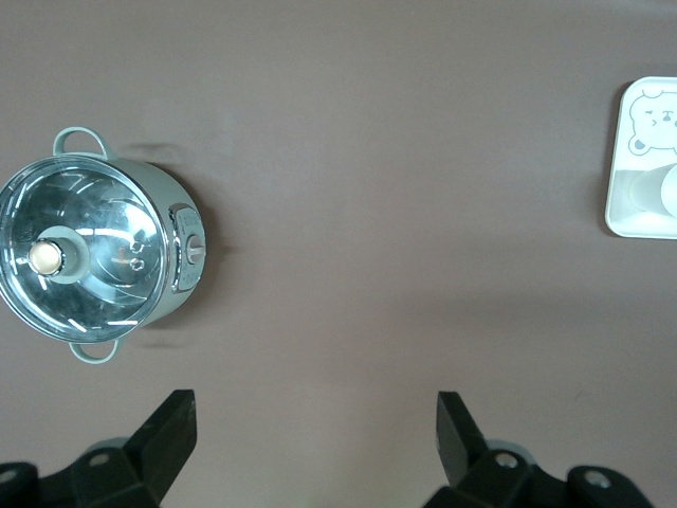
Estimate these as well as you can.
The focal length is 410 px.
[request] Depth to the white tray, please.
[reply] 0.583m
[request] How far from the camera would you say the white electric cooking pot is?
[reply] 0.580m
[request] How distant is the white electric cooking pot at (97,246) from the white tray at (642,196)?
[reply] 0.783m
